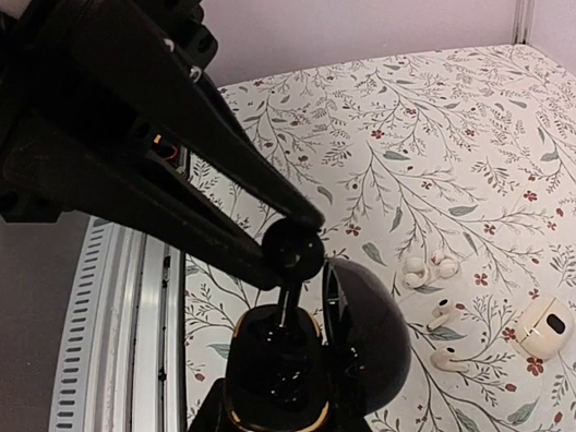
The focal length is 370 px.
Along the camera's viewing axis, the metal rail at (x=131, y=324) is 31.7 centimeters out.
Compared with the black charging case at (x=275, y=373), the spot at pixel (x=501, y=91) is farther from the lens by 42.6 centimeters.
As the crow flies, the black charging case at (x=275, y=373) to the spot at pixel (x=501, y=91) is 59.5 centimeters.
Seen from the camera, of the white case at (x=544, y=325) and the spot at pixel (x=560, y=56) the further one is the spot at pixel (x=560, y=56).
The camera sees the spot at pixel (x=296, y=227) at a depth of 9.0 centimeters.
